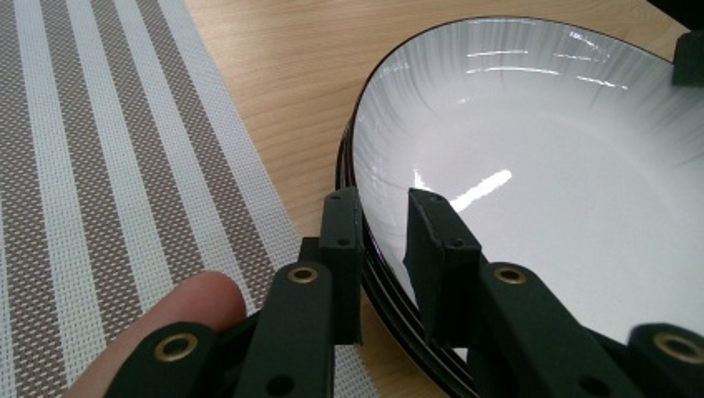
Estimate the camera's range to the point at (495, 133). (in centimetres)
~17.6 centimetres

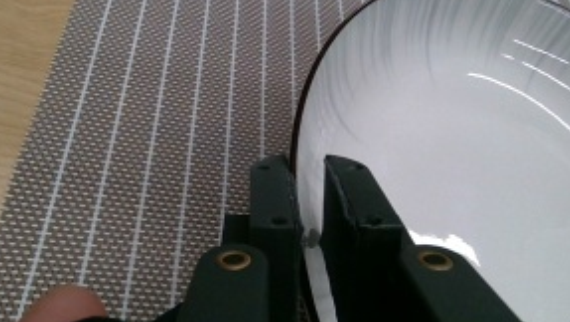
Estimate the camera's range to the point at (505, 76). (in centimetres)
~18.1 centimetres

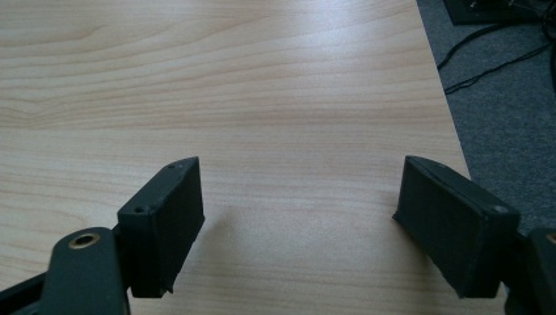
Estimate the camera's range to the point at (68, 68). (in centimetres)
~16.9 centimetres

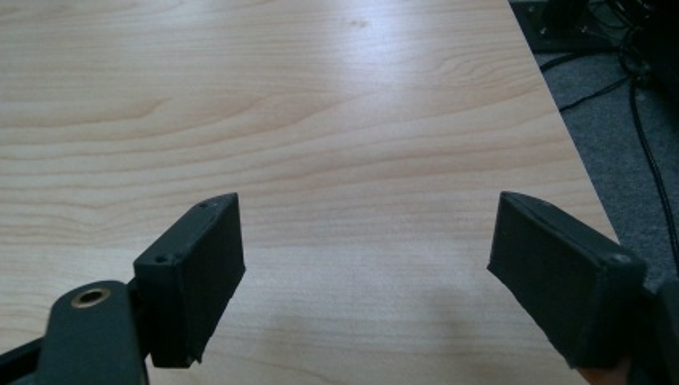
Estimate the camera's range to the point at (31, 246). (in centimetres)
~14.1 centimetres

